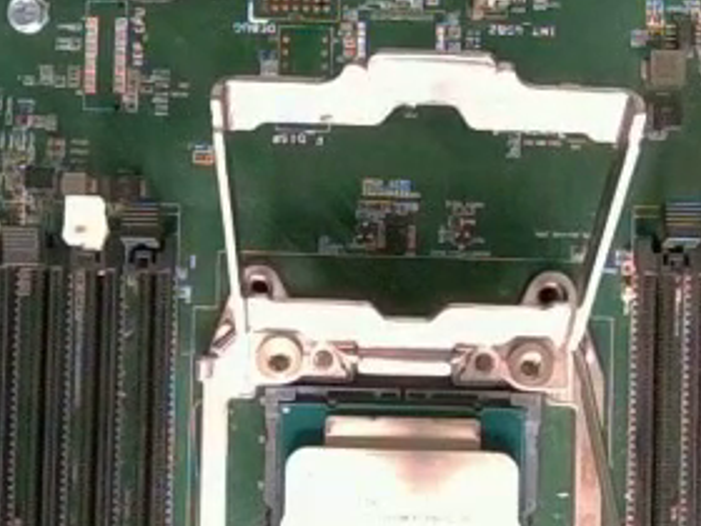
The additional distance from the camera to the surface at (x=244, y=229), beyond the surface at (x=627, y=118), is 53mm.
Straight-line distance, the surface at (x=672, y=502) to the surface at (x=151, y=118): 123mm.
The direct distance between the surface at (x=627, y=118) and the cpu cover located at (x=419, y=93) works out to 29mm.
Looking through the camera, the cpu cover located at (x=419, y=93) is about 137mm away.
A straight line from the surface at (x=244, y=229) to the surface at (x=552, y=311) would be 60mm long.
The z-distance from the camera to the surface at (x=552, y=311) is 178mm.
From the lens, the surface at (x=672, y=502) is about 188mm away.
